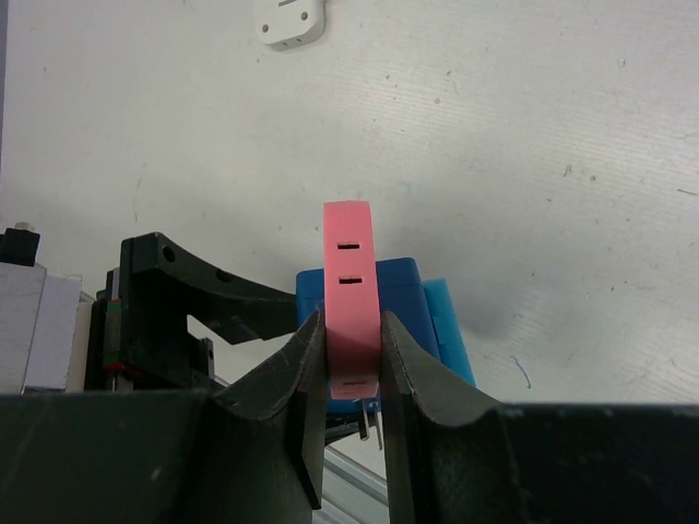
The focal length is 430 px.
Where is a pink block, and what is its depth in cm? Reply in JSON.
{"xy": [353, 316], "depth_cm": 12.9}
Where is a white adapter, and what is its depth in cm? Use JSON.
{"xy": [287, 24], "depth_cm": 31.8}
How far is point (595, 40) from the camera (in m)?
0.247
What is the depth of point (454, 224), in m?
0.298
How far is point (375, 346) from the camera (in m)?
0.129
